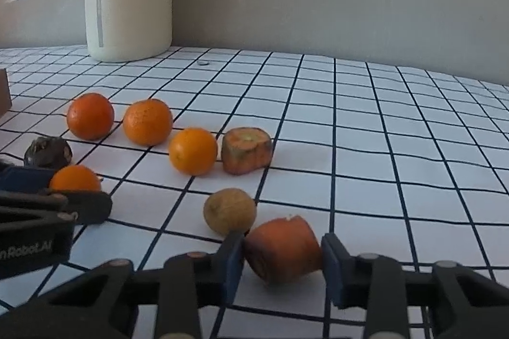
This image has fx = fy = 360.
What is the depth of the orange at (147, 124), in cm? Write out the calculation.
Actual size ≈ 3.6 cm
Edges: (147, 99), (147, 146)
Size in the image = 146 - 99 = 47 px
Distance from the camera = focal length · actual size / size in the image = 360 · 3.6 / 47 = 27.6 cm
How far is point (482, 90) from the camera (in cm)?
47.2
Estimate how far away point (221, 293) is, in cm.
9.3
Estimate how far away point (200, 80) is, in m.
0.41
